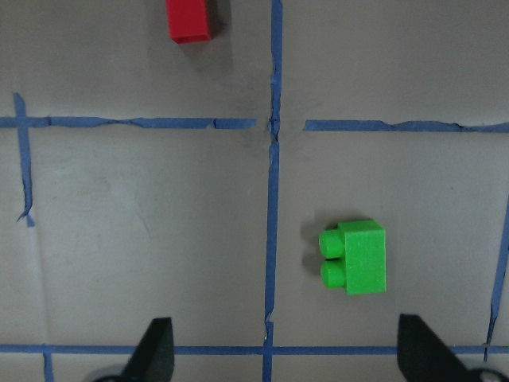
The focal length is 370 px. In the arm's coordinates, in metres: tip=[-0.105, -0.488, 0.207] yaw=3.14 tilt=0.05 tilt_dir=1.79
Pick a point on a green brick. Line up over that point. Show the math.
Green brick: pixel (362, 256)
Going straight down, the gripper lands at: (266, 216)
Error right in the image ≈ 0.087 m
Error up in the image ≈ -0.033 m
Image right, in the arm's axes = (cos(yaw), sin(yaw)) = (cos(3.14), sin(3.14)) = (-1.000, 0.002)
Image up, in the arm's axes = (-sin(yaw), cos(yaw)) = (-0.002, -1.000)
Move = error right × image right + error up × image up = 0.087 × (-1.000, 0.002) + (-0.033) × (-0.002, -1.000) = (-0.087, 0.033) m
Target = tip + move = (-0.105, -0.488) + (-0.087, 0.033) = (-0.192, -0.455) m
Distance to move = √((-0.087)² + 0.033²) = 0.093 m
Lined up before the move (within 0.02 m)? 0.093 ≥ 0.02, so no
